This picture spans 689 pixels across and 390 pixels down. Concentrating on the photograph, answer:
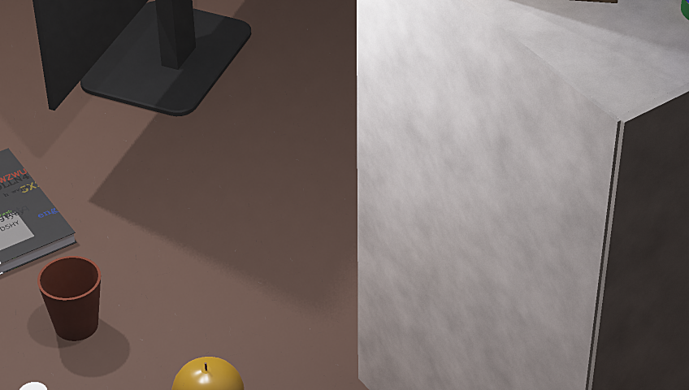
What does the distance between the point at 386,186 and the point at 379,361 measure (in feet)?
0.853

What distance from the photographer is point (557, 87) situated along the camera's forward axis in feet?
4.718

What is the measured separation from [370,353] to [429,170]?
1.122 feet

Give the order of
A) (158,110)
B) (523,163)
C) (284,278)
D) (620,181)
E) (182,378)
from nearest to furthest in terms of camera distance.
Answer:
(620,181)
(523,163)
(182,378)
(284,278)
(158,110)

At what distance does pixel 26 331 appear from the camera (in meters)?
2.065

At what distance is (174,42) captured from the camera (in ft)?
7.830

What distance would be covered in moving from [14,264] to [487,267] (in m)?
0.719

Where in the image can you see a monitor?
(140, 54)

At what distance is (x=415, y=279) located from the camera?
1.788 meters

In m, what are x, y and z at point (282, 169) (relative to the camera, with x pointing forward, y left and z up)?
(2.276, 0.079, 0.033)

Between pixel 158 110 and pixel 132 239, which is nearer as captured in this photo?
pixel 132 239

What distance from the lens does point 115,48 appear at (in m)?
2.453

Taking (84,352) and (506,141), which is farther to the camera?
(84,352)

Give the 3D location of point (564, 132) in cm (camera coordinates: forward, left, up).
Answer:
(145.6, -17.9, 5.1)

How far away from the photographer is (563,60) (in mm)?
1446

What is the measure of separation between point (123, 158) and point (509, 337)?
0.781 meters

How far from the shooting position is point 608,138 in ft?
4.615

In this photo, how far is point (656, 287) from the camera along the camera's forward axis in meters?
1.556
